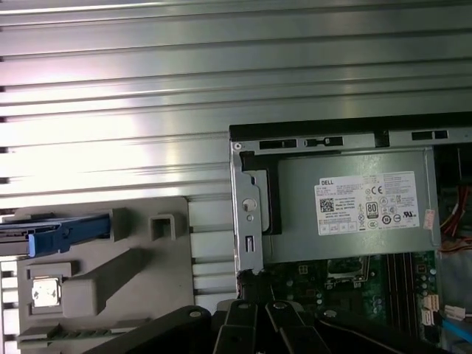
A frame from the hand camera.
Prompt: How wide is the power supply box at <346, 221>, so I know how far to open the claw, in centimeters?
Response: 7.5 centimeters

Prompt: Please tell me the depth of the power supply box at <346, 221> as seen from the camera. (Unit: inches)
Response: 8.5 inches

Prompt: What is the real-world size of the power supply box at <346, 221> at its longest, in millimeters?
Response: 118 millimeters

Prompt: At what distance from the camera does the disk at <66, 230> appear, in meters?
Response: 0.242 meters

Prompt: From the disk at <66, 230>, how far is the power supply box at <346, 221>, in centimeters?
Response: 22.6 centimeters

